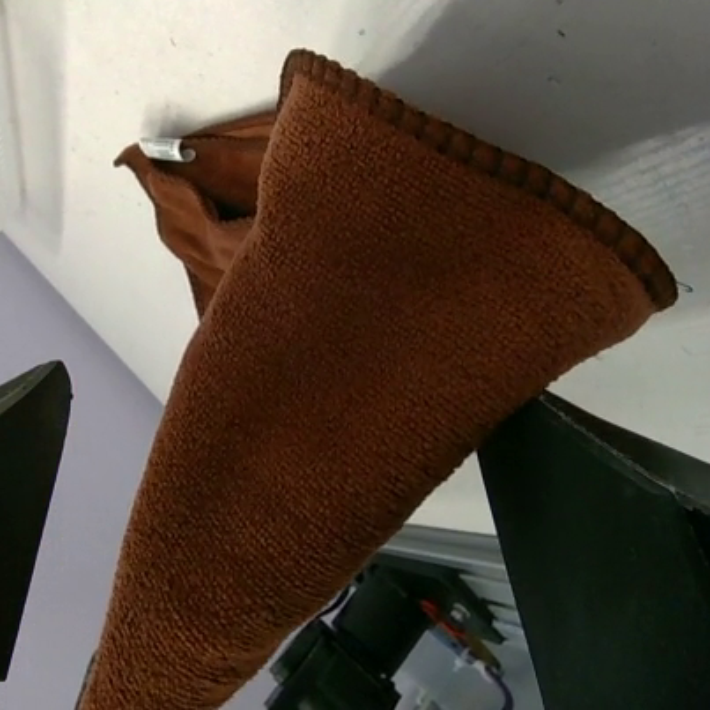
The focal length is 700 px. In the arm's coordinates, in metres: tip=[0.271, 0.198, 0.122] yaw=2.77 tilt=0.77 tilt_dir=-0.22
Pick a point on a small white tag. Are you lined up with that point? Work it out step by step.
Small white tag: at (159, 148)
Where the gripper would land, going straight down: (544, 121)
Gap right in the picture ≈ -0.157 m
Gap up in the picture ≈ -0.096 m
Picture right, in the arm's axes = (cos(yaw), sin(yaw)) = (cos(2.77), sin(2.77)) = (-0.932, 0.363)
Picture up, in the arm's axes = (-sin(yaw), cos(yaw)) = (-0.363, -0.932)
Move = gap right × picture right + gap up × picture up = -0.157 × (-0.932, 0.363) + (-0.096) × (-0.363, -0.932) = (0.181, 0.032) m
Target = tip + move = (0.271, 0.198) + (0.181, 0.032) = (0.452, 0.230) m
Distance to move = √(0.181² + 0.032²) = 0.184 m
Lined up (within 0.02 m)? 0.184 ≥ 0.02, so no
